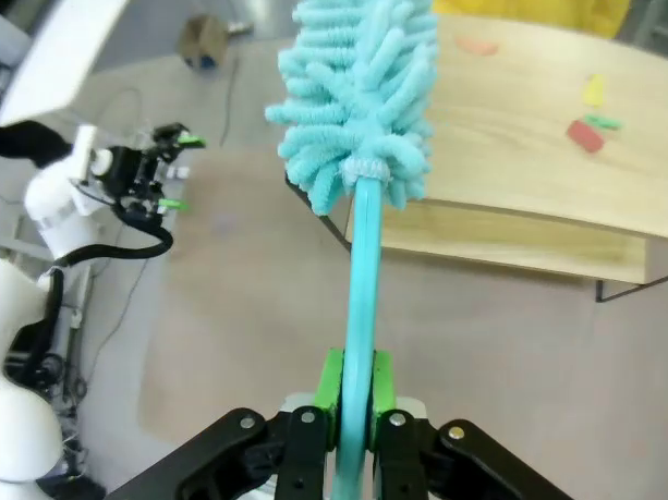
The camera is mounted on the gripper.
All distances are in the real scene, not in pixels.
Between point (228, 394) and point (626, 242), the distance is 26.2 inches.
Along the camera's viewing axis, point (57, 373) is 65.3 inches out.
From where the picture was taken, point (654, 411) is about 18.2 inches away.
The distance between the lens and point (24, 295) is 15.7 inches.
Of point (626, 242) and point (228, 394), the one farther from the camera is point (228, 394).
Measured in 3D, the distance from point (96, 433) to point (57, 373) is 15.2 inches.
As far as I can tell, point (96, 433) is 66.6 inches from the camera.
